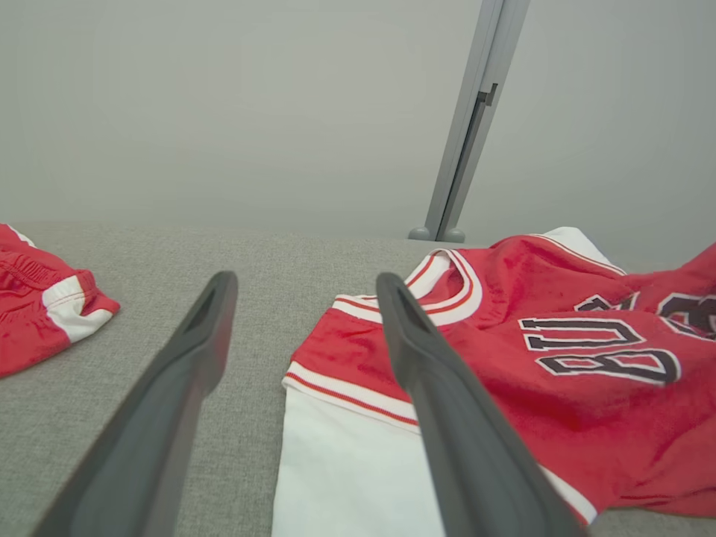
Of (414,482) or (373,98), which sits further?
(373,98)

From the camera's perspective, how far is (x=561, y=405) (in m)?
0.200

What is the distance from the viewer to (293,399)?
204 mm

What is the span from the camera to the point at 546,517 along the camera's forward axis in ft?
0.173

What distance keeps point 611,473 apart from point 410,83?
557mm

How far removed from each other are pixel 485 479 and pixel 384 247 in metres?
0.349

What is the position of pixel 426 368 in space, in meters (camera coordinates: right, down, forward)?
(0.014, 0.020, 0.077)

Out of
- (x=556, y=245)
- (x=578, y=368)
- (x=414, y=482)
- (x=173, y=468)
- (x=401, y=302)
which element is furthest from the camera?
(x=556, y=245)

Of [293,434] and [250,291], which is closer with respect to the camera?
[293,434]

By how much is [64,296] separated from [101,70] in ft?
1.689

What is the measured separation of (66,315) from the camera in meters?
0.212

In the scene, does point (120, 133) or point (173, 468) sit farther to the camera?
point (120, 133)

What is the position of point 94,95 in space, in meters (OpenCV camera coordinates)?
(-0.444, -0.294, 0.550)

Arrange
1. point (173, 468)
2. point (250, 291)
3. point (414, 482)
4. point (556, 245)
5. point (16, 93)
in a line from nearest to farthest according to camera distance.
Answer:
point (173, 468) → point (414, 482) → point (250, 291) → point (556, 245) → point (16, 93)

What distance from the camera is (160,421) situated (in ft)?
0.199

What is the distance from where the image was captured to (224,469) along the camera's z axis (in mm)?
175

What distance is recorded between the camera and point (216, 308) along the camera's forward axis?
8.3cm

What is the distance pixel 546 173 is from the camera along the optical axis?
68.3cm

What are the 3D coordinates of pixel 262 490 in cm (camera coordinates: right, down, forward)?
(-4.6, 10.7, 17.0)

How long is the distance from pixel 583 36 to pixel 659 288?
497mm

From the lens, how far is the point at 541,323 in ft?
0.808

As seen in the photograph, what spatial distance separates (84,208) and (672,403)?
0.871 metres

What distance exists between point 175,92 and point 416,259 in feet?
1.614
